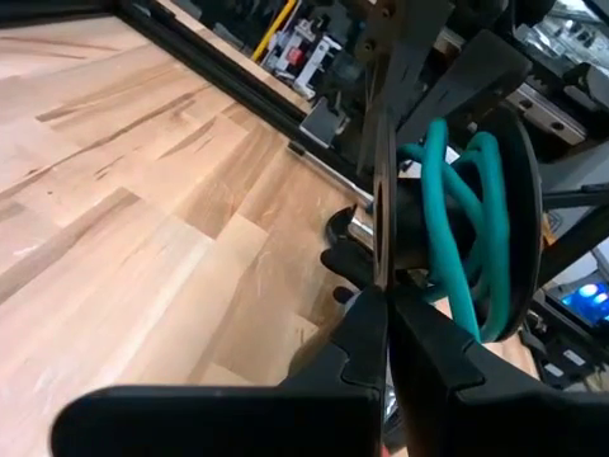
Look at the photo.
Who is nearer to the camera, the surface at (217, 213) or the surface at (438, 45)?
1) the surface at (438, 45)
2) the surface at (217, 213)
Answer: 1
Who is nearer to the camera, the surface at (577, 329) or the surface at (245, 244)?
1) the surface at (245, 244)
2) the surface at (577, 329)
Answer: 1
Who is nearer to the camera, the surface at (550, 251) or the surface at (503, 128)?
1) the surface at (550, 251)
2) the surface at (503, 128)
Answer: 2
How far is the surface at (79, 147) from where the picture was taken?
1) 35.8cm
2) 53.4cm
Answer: 1
